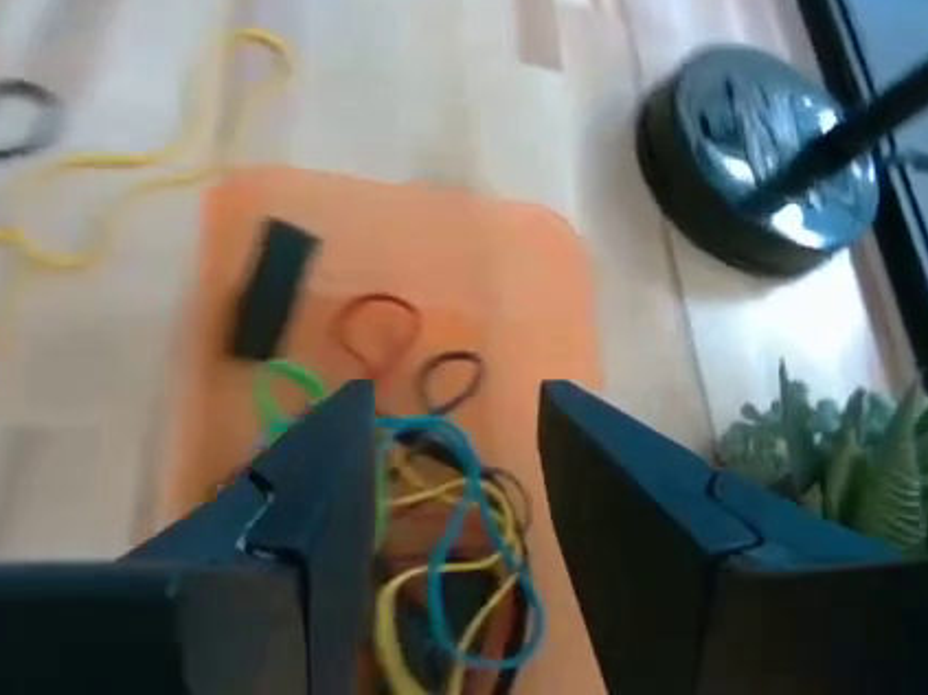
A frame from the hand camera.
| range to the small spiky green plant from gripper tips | 0.154m |
